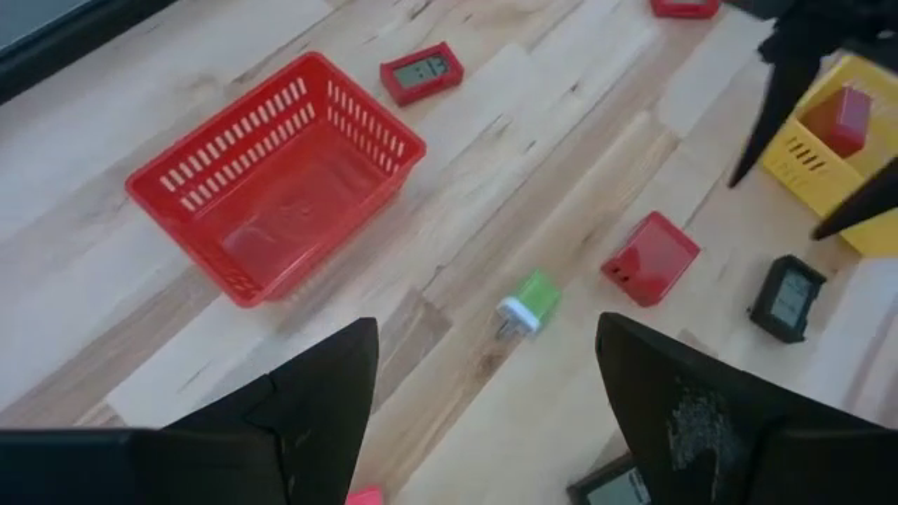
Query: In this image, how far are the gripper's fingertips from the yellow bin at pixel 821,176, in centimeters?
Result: approx. 38.9 cm
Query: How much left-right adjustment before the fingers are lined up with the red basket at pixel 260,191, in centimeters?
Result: left: 15.3 cm
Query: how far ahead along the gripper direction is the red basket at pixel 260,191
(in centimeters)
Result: approx. 23.5 cm
